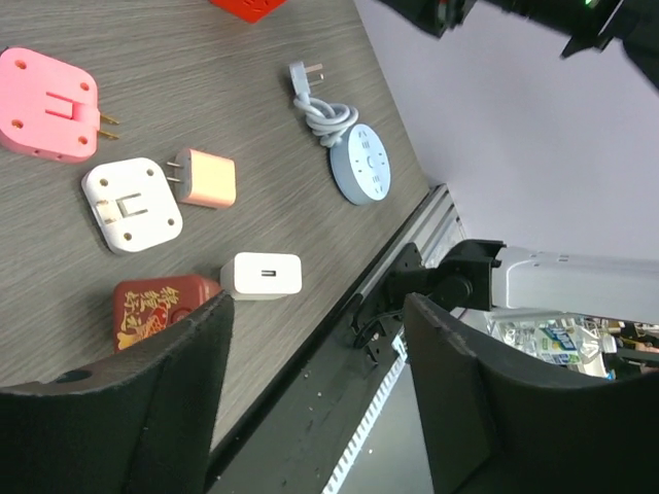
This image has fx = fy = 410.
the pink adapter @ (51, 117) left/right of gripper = left
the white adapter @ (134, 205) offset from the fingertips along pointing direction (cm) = 12.9
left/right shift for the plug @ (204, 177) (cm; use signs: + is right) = -9.7
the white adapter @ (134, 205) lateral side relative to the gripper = left
